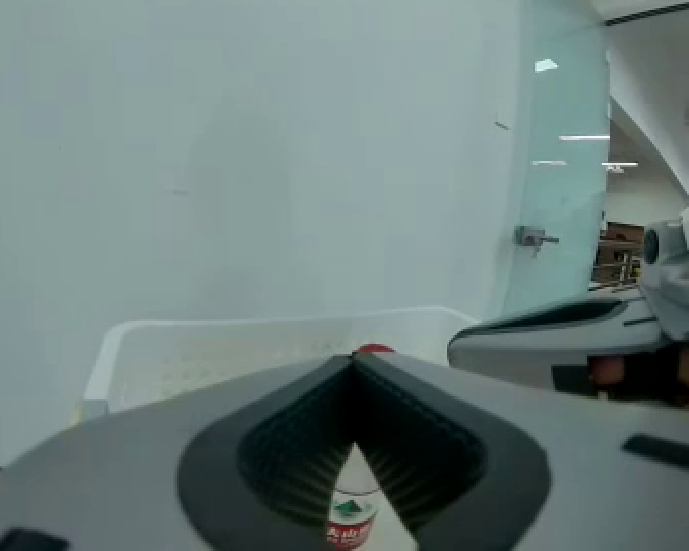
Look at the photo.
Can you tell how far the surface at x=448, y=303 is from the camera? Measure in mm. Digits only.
1100

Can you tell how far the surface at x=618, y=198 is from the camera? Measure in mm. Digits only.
4686

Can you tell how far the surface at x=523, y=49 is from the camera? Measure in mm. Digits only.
915

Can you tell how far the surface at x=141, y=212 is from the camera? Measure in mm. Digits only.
608

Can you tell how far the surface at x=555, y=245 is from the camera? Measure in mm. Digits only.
1218

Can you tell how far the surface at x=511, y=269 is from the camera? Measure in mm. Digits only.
1097

